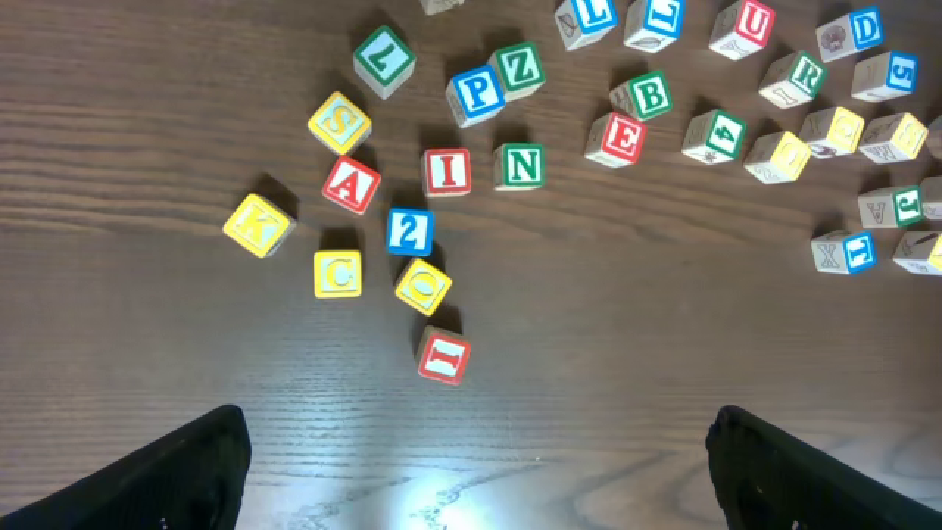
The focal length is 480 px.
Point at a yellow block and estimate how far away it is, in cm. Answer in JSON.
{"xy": [423, 286], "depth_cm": 32.3}
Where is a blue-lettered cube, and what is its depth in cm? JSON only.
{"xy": [473, 93], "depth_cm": 32.2}
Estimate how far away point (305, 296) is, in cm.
33.6
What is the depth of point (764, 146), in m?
0.39
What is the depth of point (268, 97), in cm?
32.3
